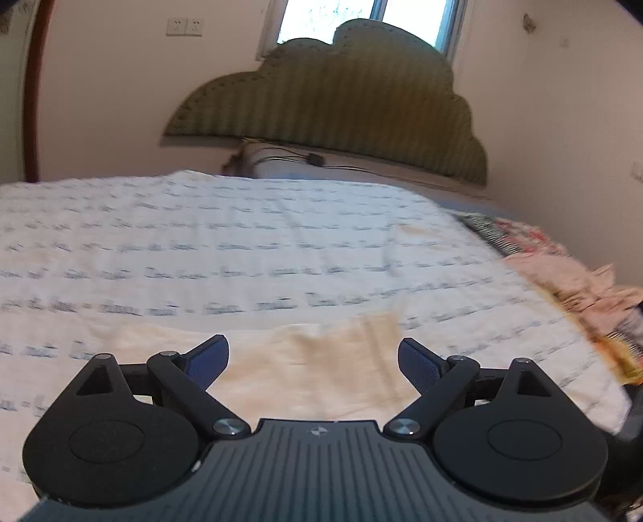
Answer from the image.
From the lens, the point at (x=227, y=174) is about 1.28 m away.
In this photo, of the point at (x=140, y=216) and the point at (x=546, y=90), the more distant one is the point at (x=546, y=90).
The direct distance between the point at (x=430, y=111) and the point at (x=488, y=86) works out to 0.59 m.
The distance of the point at (x=215, y=56) from the point at (x=546, y=90) is about 2.04 m.
Along the camera's viewing axis, the point at (x=215, y=56) is 1.04 m out.
Of the point at (x=430, y=111) and the point at (x=442, y=314), the shallower in depth is the point at (x=442, y=314).
The distance from the camera to the point at (x=488, y=86) is 1.51 m.
